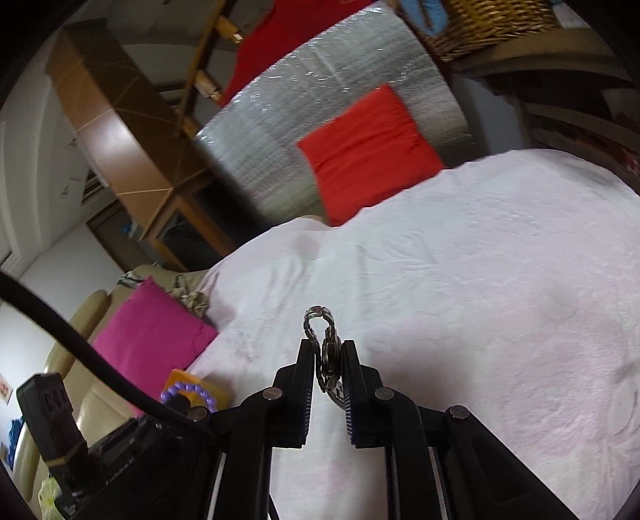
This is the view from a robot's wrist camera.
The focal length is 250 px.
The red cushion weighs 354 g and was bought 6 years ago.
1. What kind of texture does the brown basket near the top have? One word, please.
Woven
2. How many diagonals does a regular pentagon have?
Five diagonals
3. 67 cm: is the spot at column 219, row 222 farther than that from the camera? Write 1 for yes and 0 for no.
1
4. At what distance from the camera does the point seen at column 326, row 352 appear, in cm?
approx. 11 cm
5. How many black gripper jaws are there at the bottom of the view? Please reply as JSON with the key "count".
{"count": 2}
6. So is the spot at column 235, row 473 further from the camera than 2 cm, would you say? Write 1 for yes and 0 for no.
1
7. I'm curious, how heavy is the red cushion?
354 g
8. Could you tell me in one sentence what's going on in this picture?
A black robotic gripper holds a small silver metal item with a loop above a white cloth-covered surface, in a room with red and magenta cushions, a brown cabinet and a basket.
